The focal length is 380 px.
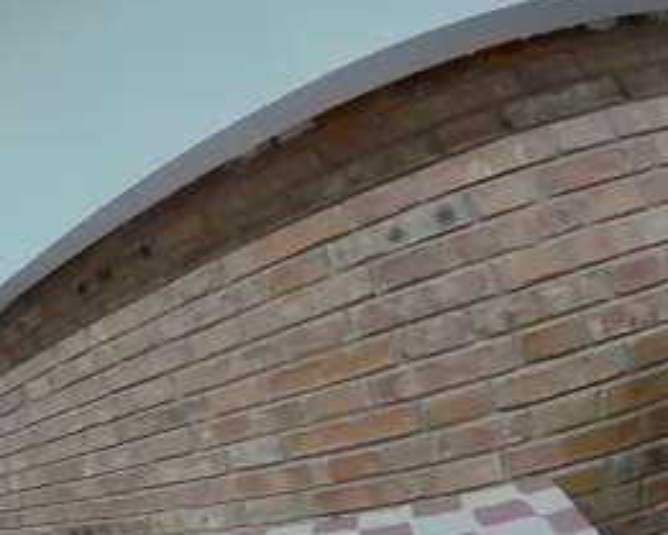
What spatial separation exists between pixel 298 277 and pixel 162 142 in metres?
0.326

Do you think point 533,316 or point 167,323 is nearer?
point 533,316

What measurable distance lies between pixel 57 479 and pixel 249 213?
2.702ft

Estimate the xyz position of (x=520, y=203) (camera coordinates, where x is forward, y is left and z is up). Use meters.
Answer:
(0.671, -0.301, 0.111)

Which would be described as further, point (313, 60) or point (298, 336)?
point (298, 336)

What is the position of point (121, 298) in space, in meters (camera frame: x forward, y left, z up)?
(0.745, 0.440, -0.045)

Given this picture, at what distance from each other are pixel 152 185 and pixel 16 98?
0.463 metres

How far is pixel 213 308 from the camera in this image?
71.3 cm

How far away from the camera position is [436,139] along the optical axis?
701 mm

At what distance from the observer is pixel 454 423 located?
630 millimetres

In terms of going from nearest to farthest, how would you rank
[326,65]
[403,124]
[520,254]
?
[326,65], [520,254], [403,124]

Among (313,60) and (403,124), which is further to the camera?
(403,124)

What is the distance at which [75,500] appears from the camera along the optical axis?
27.32 inches

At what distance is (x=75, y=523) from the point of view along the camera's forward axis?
683 millimetres

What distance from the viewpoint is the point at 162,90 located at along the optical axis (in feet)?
2.106

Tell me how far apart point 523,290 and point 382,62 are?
399 millimetres

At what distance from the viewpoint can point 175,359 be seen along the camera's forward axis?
71.0cm

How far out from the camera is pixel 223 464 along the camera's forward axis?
664 mm

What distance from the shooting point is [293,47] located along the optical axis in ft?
2.020

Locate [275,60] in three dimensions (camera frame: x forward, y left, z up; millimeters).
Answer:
(617, 73, 326)

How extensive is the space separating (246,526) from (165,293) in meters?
0.507

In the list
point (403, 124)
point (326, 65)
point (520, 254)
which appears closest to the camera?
point (326, 65)

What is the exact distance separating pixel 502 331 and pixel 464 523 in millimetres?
300
